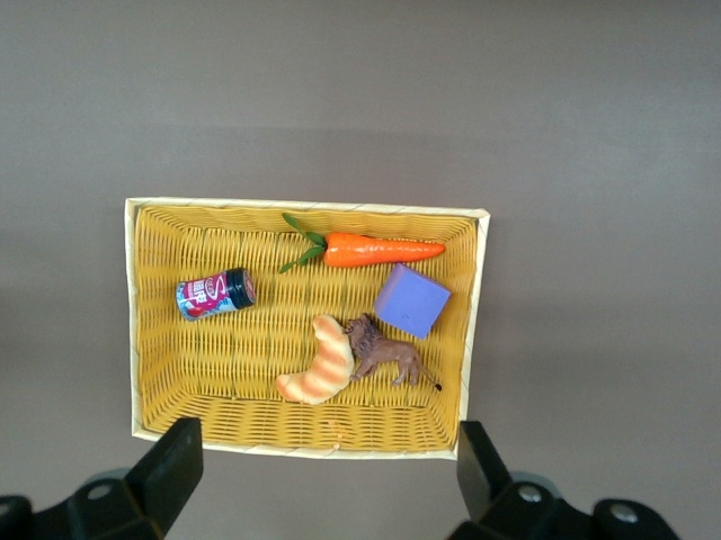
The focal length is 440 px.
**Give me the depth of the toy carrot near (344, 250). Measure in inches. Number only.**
19.6

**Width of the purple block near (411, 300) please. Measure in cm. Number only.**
7.0

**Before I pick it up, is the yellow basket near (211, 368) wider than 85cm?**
No

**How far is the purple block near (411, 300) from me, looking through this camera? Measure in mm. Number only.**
480

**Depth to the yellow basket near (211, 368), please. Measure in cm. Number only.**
55.5

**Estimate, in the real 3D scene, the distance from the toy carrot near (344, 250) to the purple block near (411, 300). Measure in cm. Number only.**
9.6

